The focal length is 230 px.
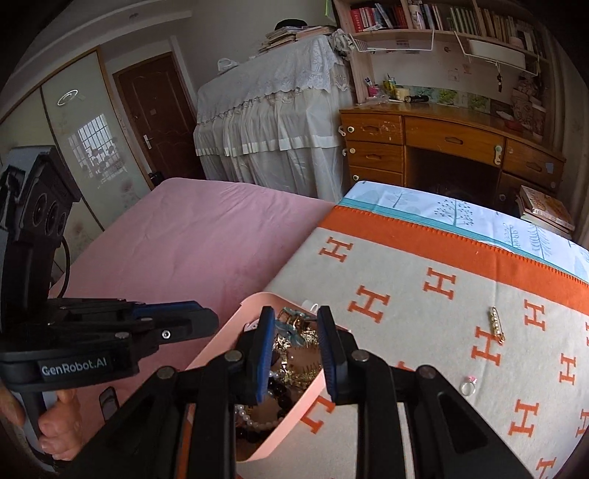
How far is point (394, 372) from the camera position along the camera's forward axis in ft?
0.225

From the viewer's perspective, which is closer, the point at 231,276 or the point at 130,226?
the point at 231,276

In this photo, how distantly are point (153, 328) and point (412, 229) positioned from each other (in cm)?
38.5

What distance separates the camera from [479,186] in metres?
0.878

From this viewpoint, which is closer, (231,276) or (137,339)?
(137,339)

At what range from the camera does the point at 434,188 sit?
3.661 ft

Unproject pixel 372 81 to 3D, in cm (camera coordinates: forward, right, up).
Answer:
(103.8, 47.8, 106.8)

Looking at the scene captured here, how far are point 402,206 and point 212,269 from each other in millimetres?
510

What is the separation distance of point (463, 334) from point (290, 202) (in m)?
0.648

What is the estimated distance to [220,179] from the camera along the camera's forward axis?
6.635 feet

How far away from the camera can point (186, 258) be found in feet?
2.230

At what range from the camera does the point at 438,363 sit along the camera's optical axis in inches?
7.58

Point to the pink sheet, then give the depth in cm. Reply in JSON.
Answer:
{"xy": [206, 236], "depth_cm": 74.3}

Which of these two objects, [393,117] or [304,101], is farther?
[304,101]

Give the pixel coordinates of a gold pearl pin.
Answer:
(496, 324)

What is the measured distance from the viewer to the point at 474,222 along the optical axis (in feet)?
1.060

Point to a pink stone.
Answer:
(468, 385)

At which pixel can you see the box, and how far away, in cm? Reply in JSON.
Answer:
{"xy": [225, 341], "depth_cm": 25.4}

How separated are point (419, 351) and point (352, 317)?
9.6cm

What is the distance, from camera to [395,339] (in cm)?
23.3

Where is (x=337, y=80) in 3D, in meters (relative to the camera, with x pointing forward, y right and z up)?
(0.998, 0.244, 0.996)
